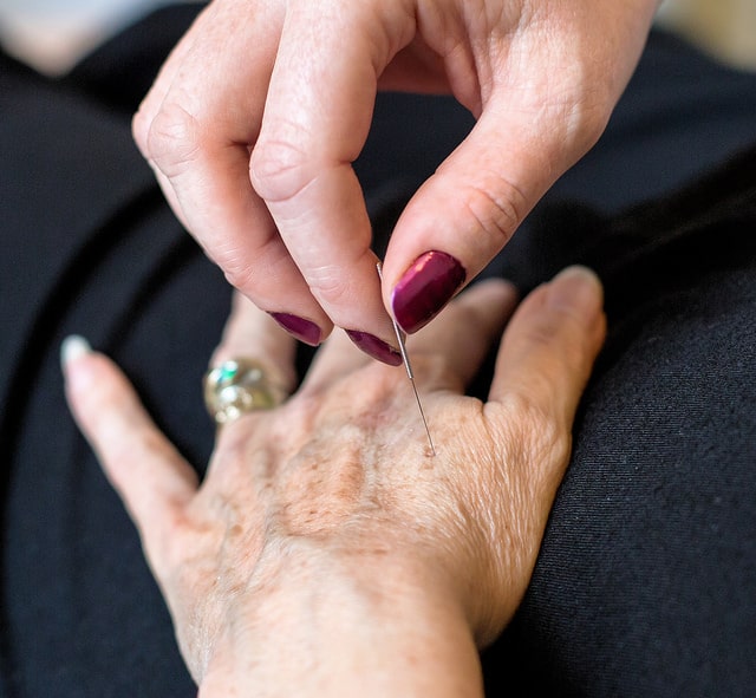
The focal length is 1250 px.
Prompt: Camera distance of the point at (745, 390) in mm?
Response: 227 millimetres

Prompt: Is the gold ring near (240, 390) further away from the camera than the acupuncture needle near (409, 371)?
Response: Yes

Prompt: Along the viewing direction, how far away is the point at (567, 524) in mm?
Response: 234 millimetres

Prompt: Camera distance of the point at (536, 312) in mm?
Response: 278 millimetres

